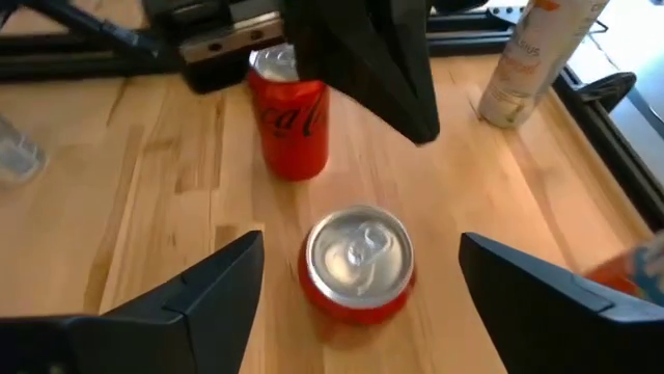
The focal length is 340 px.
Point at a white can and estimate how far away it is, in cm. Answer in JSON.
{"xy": [556, 21], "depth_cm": 28.1}
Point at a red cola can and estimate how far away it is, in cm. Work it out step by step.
Pixel: (292, 100)
Edges: (257, 119), (327, 104)
Size in the image = sqrt((327 - 257)**2 + (119 - 104)**2) = 72 px
Real size ~ 5.8 cm
Depth = focal length * real size / size in the image = 340 * 5.8 / 72 = 27.4 cm
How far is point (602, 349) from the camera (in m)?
0.057
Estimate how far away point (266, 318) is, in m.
0.271
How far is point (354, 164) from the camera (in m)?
0.356
